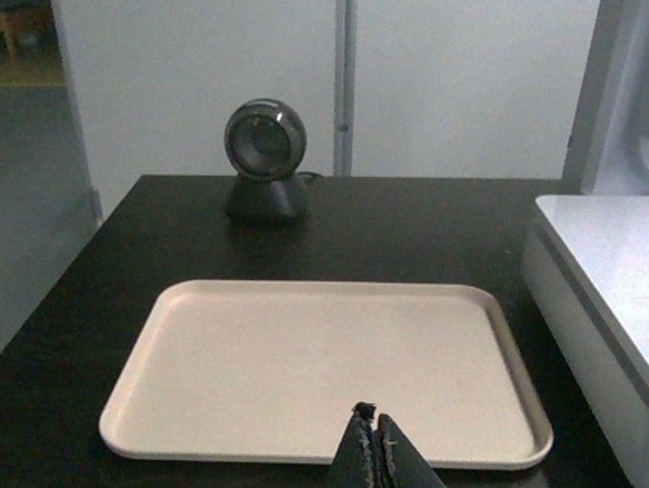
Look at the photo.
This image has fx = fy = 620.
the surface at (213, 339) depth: 507 mm.
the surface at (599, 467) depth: 382 mm.
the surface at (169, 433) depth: 406 mm.
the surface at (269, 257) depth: 639 mm.
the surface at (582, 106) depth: 658 mm.
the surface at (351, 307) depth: 550 mm.
